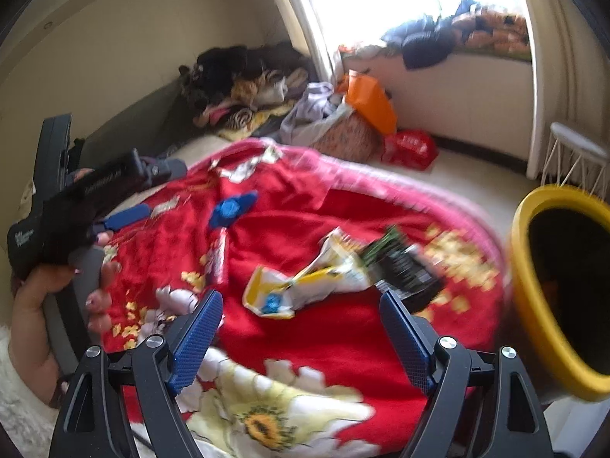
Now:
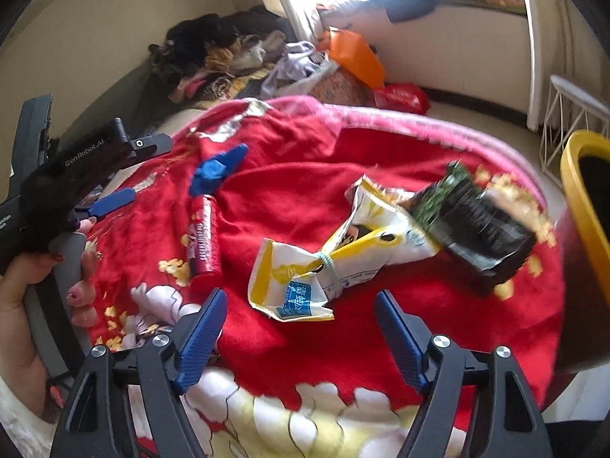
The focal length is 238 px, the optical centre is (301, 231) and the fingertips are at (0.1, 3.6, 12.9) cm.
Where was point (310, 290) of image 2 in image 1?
[280, 300]
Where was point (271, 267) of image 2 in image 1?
[259, 283]
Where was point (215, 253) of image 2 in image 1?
[225, 271]
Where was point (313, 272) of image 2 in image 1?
[283, 289]
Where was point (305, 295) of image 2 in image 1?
[277, 302]
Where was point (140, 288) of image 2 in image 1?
[164, 289]
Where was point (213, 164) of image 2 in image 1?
[230, 204]
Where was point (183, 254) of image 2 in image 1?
[200, 269]
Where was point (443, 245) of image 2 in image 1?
[375, 281]
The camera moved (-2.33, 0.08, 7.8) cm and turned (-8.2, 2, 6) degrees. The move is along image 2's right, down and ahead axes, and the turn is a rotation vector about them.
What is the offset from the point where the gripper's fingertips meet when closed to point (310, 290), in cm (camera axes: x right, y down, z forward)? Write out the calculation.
In image 1: (280, 300)
Lens distortion: small
Corrected for the turn = (280, 300) rotated by (8.2, -2, -6) degrees = (278, 267)
Parallax in x = 278 − 310 = -32 px
Pixels from centre = 278 − 301 = -23 px
Depth = (focal length × move right − pixels from centre × move ahead) ÷ parallax = (238 × (-2.33) − (-23) × 7.8) ÷ (-32) = (-554.54 − (-179.4)) ÷ (-32) = -375.14 ÷ (-32) = 11.7 cm
Right of the camera = (x − centre x) × depth ÷ focal length = (310 − 301) × 11.7 ÷ 238 = 0.4 cm
Down from the camera = (y − centre y) × depth ÷ focal length = (290 − 231) × 11.7 ÷ 238 = 2.9 cm
From the fingertips = (right, down, depth) − fingertips = (0.4, 2.9, 11.7) − (0.1, 3.6, 12.9) = (0.3, -0.7, -1.2) cm
Would the fingertips close on that exact spot? yes
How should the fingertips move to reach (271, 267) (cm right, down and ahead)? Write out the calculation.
In image 1: (259, 283)
Lens distortion: too large to triangulate
Depth ≈ 12.2 cm
Right of the camera = (x − centre x) × depth ÷ focal length = (271 − 301) × 12.2 ÷ 238 = -1.5 cm
Down from the camera = (y − centre y) × depth ÷ focal length = (267 − 231) × 12.2 ÷ 238 = 1.8 cm
From the fingertips = (right, down, depth) − fingertips = (-1.5, 1.8, 12.2) − (0.1, 3.6, 12.9) = (-1.6, -1.8, -0.7) cm
Would the fingertips close on that exact spot? no
